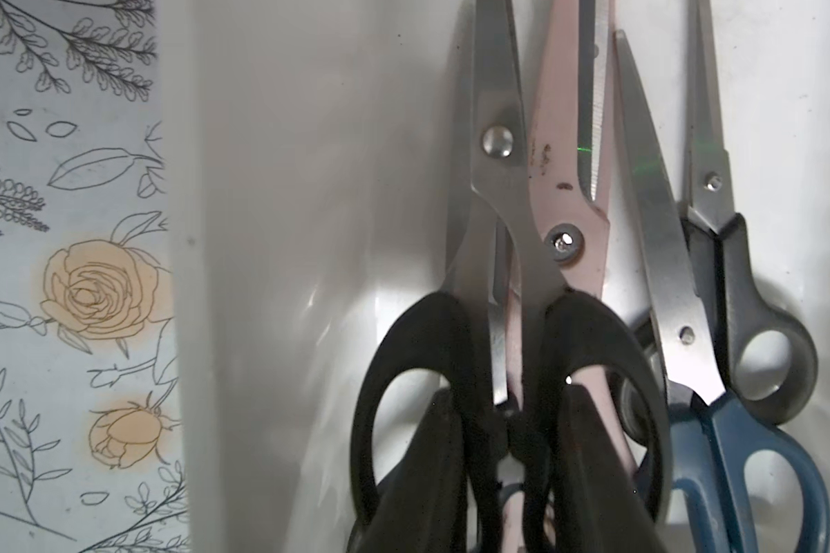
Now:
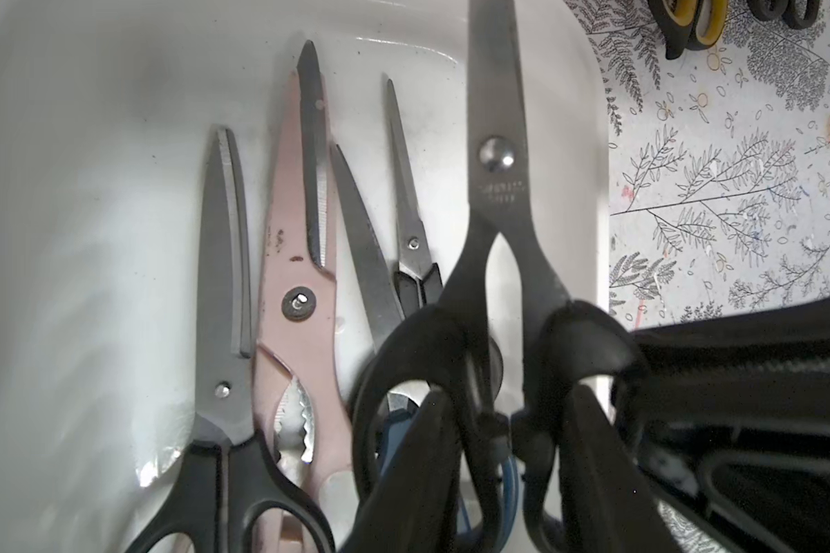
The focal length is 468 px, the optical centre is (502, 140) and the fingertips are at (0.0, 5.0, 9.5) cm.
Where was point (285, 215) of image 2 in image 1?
[552, 125]
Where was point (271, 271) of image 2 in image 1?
[533, 197]
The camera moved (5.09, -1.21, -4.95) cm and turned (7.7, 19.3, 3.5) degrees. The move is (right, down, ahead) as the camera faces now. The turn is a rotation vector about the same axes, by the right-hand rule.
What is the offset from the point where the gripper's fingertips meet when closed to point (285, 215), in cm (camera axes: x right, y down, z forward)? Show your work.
Same point in image 1: (552, 125)
Lens distortion: small
With the camera's turn undone = (552, 125) rotated by (-7.7, -19.3, -3.5) degrees = (393, 191)
Parallax in x = 393 - 285 = 108 px
Pixels from centre = 393 - 502 = -109 px
Depth = (focal length * move right - pixels from centre * move ahead) / parallax = (468 * 5.09 - (-109) * (-4.95)) / 108 = (2382.12 - 539.55) / 108 = 1842.57 / 108 = 17.1 cm
Right of the camera ≈ -7.9 cm
Down from the camera ≈ 2.5 cm
From the fingertips = (right, down, depth) - fingertips = (-7.9, 2.5, 17.1) - (0.0, 5.0, 9.5) = (-7.9, -2.5, 7.6) cm
Would closing now pinch that exact spot? no
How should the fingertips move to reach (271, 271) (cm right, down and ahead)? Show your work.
Same point in image 1: (533, 197)
Lens distortion: small
With the camera's turn undone = (533, 197) rotated by (-7.7, -19.3, -3.5) degrees = (376, 269)
Parallax in x = 376 - 271 = 105 px
Pixels from centre = 376 - 502 = -126 px
Depth = (focal length * move right - pixels from centre * move ahead) / parallax = (468 * 5.09 - (-126) * (-4.95)) / 105 = (2382.12 - 623.7) / 105 = 1758.42 / 105 = 16.7 cm
Right of the camera ≈ -8.3 cm
Down from the camera ≈ 4.4 cm
From the fingertips = (right, down, depth) - fingertips = (-8.3, 4.4, 16.7) - (0.0, 5.0, 9.5) = (-8.3, -0.6, 7.2) cm
Would closing now pinch that exact spot? no
